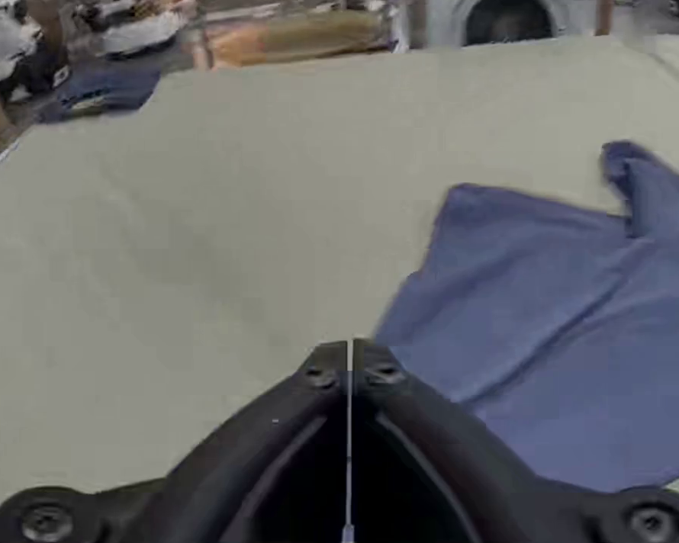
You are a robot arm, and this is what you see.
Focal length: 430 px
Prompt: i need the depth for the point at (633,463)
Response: 24.5 cm

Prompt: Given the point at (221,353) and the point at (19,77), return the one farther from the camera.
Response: the point at (19,77)

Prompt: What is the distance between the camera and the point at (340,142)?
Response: 61.5 cm

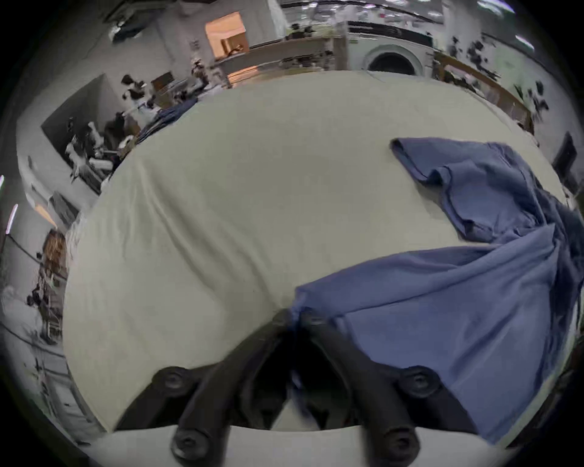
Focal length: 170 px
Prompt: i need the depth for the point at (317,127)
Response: 22.7 cm

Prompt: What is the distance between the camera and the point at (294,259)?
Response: 13.7 cm

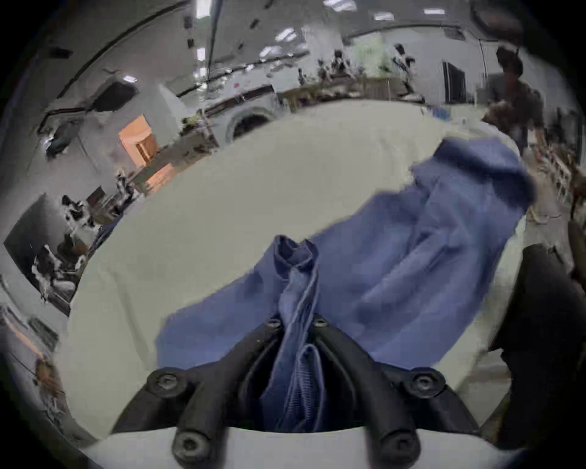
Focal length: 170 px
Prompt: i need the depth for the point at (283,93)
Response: 111.7 cm

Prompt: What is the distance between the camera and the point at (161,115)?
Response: 349.8 cm

